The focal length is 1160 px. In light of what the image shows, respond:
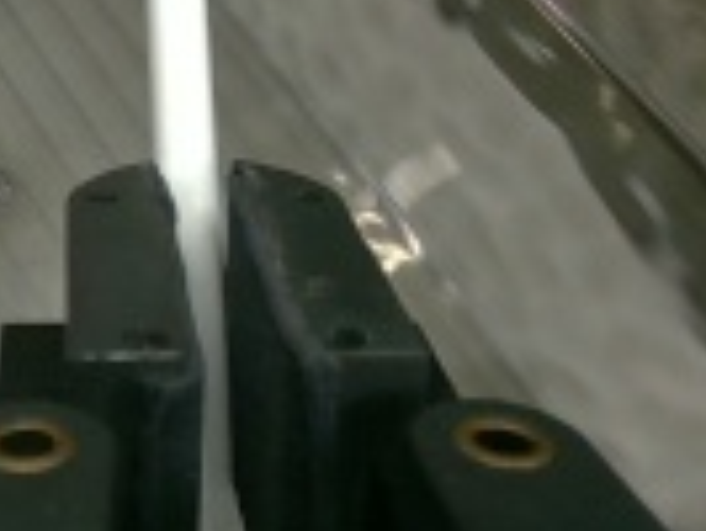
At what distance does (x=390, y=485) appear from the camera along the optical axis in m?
0.075

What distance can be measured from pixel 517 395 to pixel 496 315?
0.017m

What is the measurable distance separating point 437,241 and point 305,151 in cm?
3.5

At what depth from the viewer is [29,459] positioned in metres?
0.067

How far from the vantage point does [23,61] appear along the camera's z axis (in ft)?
0.814

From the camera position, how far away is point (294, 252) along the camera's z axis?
0.089 meters

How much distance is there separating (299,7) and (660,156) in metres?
0.089

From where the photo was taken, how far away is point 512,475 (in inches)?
2.78

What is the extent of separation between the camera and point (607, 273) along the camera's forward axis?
219 mm

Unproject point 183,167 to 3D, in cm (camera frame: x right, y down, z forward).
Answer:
(-1.4, -0.8, 9.6)

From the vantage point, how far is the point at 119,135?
0.813 ft

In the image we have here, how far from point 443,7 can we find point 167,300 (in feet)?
0.490

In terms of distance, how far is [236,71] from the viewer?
26.4 cm

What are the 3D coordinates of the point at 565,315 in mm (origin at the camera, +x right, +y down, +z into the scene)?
(38, 9, 232)

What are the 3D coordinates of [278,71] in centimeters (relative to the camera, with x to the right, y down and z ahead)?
(-1.8, -4.5, 26.6)

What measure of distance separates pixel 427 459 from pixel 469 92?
158 mm

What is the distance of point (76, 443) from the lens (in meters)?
0.068
